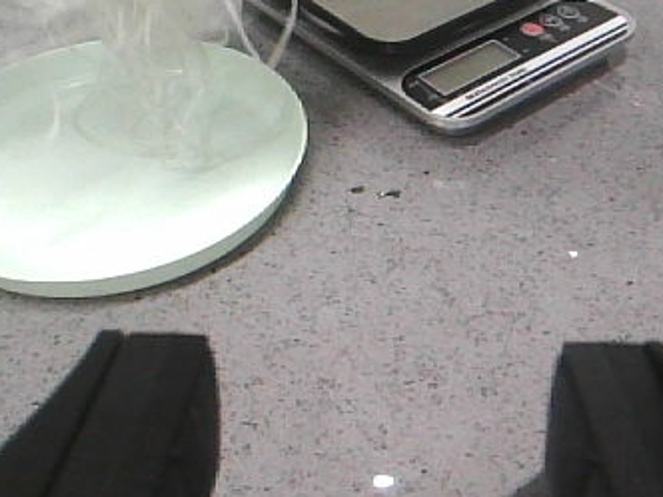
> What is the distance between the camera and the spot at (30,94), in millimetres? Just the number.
517
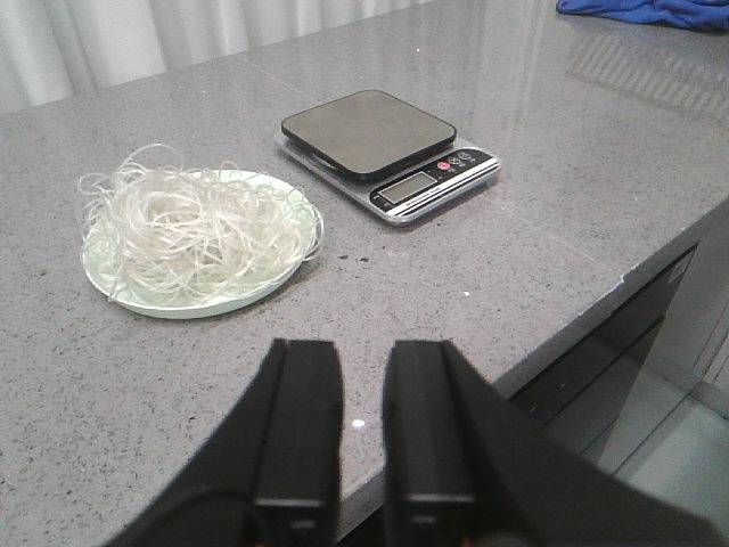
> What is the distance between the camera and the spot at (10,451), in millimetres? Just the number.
331
